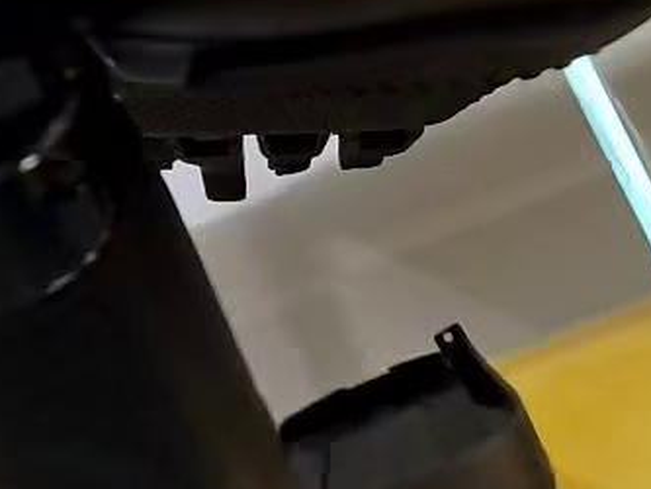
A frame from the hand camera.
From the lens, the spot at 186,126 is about 73 mm away.
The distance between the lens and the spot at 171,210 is 59 mm.
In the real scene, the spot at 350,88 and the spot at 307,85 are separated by 5 mm, point to point.
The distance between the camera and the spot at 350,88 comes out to 69 mm.
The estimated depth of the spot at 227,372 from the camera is 61 mm.
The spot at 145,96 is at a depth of 63 mm.
